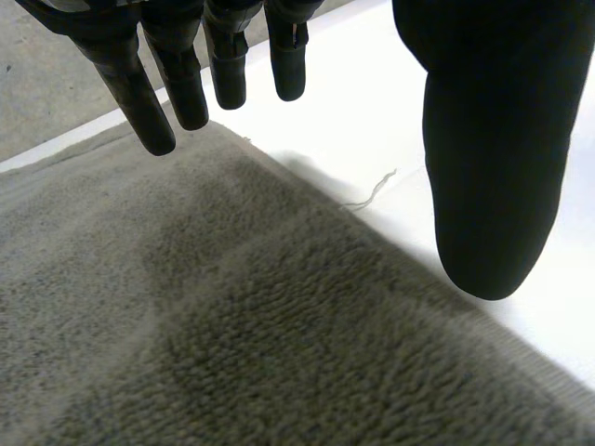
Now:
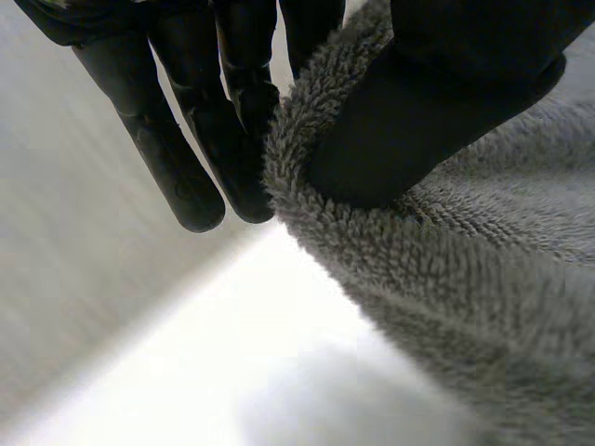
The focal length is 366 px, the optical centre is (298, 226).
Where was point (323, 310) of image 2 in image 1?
[218, 108]
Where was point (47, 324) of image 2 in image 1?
out of view
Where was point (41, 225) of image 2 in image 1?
out of view
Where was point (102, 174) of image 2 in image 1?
out of view
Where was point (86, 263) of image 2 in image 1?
out of view
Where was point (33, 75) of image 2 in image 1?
out of view
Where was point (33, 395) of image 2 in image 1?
out of view
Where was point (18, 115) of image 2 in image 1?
out of view
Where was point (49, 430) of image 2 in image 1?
out of view
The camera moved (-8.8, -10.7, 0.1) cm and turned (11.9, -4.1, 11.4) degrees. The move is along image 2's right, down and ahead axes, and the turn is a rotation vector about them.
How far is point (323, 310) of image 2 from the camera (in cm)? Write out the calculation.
In image 1: (218, 108)
Lens distortion: small
Corrected for the turn = (218, 108) rotated by (-11.9, 4.1, -11.4) degrees = (234, 203)
Shift in y = 203 - 310 = -107 px
Pixels from centre = 203 - 226 = -23 px
Depth = (focal length × move down - pixels from centre × move ahead) / shift = (366 × (-10.7) - (-23) × 0.1) / (-107) = (-3916.2 - (-2.3)) / (-107) = -3913.9 / (-107) = 36.6 cm
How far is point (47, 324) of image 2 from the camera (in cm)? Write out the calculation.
In image 1: out of view, so can't triangulate
Depth ≈ 50.3 cm
